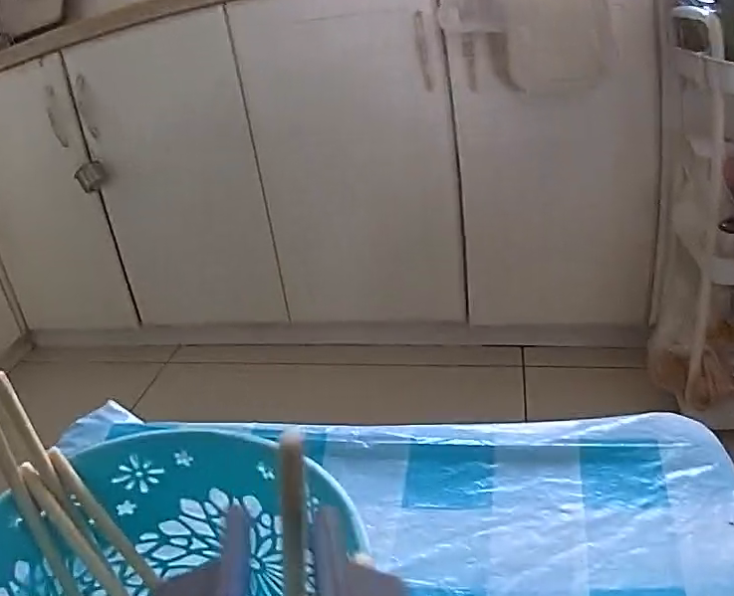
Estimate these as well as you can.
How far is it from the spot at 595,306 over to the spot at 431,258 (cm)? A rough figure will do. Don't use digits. Thirty-three centimetres
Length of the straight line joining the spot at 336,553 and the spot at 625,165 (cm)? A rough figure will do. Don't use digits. One hundred four centimetres
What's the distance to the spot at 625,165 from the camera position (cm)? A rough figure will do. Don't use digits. Ninety-nine centimetres
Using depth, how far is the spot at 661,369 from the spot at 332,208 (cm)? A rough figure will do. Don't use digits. Sixty-six centimetres
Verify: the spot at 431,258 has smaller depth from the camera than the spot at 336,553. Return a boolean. False
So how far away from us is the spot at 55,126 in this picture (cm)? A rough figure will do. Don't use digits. One hundred fourteen centimetres
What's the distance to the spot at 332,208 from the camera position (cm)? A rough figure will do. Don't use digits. One hundred fifteen centimetres
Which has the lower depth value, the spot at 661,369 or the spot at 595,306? The spot at 661,369
